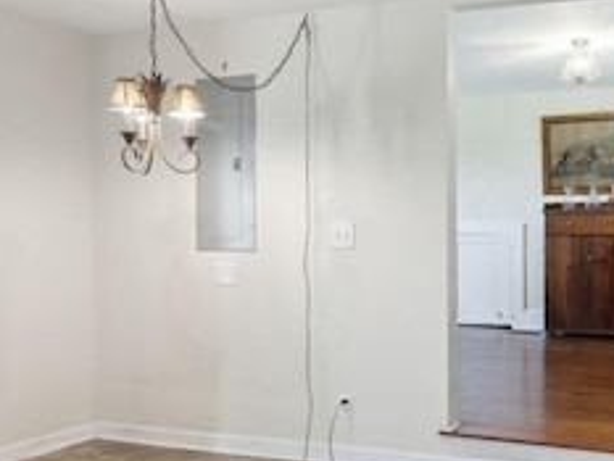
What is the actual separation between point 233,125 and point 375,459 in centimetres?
201

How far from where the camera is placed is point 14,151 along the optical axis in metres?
4.33

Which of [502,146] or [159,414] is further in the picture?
[502,146]

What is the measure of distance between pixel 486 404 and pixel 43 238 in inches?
108

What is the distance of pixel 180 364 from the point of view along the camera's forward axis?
14.6 ft

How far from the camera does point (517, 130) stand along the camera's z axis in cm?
722

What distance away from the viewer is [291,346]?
4056mm

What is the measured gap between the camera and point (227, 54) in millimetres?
4301

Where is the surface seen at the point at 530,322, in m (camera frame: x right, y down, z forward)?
(2.30, 0.94, 7.05)

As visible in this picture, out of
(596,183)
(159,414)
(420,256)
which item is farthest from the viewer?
(596,183)

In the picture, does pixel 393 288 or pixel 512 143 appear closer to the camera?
pixel 393 288

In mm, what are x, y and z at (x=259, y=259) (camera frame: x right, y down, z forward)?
(-223, 169, 4172)

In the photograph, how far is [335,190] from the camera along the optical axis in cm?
396

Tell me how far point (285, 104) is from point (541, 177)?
3.87 metres

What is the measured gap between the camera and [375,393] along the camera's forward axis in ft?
12.5

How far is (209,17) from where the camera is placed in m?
4.26

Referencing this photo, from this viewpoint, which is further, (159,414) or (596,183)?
(596,183)

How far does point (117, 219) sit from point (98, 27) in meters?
1.12

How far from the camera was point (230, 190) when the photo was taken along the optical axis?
14.0 feet

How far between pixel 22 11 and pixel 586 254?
190 inches

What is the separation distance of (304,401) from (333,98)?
165 cm

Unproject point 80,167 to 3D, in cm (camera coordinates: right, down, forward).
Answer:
(-129, -37, 470)

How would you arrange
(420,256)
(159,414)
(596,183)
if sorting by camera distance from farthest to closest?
(596,183) > (159,414) > (420,256)
